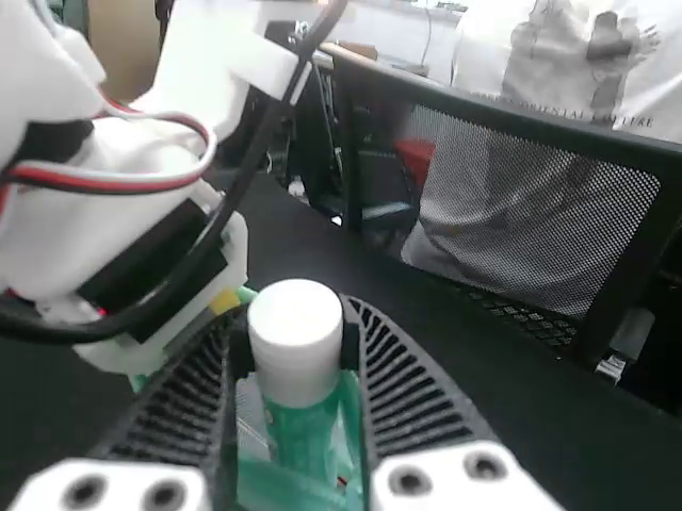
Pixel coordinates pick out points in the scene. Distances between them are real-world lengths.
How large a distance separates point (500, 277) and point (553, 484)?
0.273 metres

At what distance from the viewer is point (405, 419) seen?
0.295 feet

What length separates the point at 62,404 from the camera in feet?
1.089

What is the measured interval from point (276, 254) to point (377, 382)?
0.462 metres

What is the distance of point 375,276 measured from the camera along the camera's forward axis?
0.549 m

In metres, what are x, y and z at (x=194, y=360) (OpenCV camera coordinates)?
(-0.030, 0.024, 0.105)

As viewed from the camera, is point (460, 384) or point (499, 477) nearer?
point (499, 477)

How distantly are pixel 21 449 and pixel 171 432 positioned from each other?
0.282 metres

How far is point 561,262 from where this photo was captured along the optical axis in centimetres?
53.3

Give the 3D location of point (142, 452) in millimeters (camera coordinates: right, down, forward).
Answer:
(-32, 34, 82)

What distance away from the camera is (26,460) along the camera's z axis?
292 millimetres

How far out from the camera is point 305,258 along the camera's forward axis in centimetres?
55.7

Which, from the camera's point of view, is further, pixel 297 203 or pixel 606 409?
pixel 297 203

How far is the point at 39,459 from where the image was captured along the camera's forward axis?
29.4 centimetres

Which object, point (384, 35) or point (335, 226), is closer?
point (335, 226)

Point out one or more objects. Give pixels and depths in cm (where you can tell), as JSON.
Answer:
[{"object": "black mesh chair", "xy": [512, 203]}, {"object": "glue stick", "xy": [295, 339], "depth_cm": 11.5}]

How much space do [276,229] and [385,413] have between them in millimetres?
528

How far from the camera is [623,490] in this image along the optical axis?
34.5 cm
